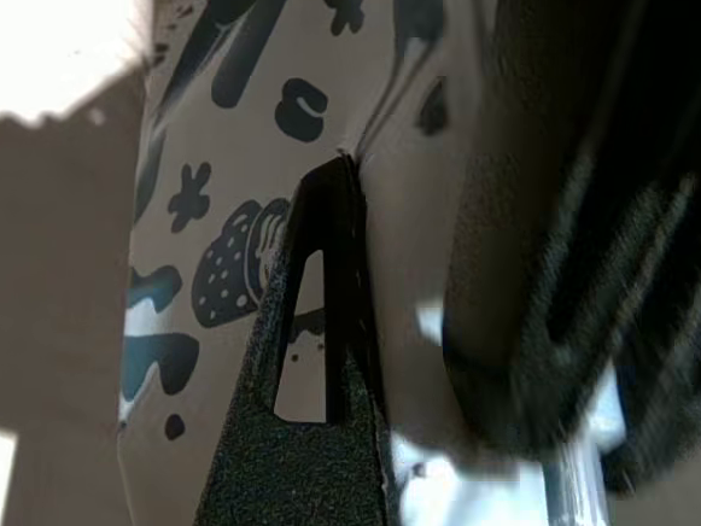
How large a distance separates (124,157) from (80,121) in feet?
0.073

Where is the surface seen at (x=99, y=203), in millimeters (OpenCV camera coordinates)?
(-94, -22, 286)

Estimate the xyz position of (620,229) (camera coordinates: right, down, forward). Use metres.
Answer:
(0.024, -0.003, 0.072)

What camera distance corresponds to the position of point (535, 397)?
0.077 metres

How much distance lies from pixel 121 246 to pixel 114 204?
18 mm

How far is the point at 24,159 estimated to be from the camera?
0.276m

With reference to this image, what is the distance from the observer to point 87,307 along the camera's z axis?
266 mm

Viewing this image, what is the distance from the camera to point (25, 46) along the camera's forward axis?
29.6 centimetres

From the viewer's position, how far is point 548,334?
74mm

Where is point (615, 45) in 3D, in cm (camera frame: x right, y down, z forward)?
(2.2, -1.8, 6.7)

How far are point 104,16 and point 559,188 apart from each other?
0.302m

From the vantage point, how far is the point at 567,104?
6.9 cm

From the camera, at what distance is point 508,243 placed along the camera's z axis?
0.240 ft

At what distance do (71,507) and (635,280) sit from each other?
21.0cm

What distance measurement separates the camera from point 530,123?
0.071m

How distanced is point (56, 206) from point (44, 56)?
0.068 m

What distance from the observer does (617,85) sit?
6.8cm

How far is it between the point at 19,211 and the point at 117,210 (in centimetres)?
3.6
